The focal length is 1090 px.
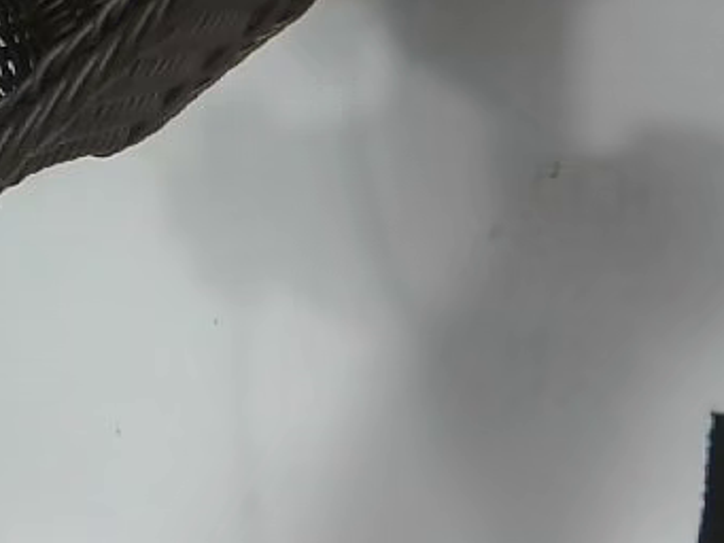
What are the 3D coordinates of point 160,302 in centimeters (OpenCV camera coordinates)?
(-6.6, 1.0, 35.4)

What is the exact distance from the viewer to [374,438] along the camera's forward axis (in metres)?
0.32

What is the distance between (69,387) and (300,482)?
0.310 feet

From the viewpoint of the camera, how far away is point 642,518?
290 mm

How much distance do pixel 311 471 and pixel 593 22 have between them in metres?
0.15

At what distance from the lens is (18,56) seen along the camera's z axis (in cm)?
37.2

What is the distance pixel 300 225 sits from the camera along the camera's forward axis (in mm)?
330

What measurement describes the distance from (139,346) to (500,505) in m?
0.13

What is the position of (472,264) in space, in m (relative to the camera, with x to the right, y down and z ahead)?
(0.031, -0.002, 0.306)

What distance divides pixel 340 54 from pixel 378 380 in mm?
98

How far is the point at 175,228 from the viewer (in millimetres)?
351

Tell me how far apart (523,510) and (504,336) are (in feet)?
0.15

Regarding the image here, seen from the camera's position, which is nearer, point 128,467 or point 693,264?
point 693,264

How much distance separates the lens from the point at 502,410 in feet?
1.00

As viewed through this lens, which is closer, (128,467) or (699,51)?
(699,51)

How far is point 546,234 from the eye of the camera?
0.29 m

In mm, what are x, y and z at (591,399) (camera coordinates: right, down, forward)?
(60, 34, 293)

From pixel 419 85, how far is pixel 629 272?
79 millimetres

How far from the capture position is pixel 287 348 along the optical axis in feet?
1.09

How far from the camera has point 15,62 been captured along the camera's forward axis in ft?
1.22
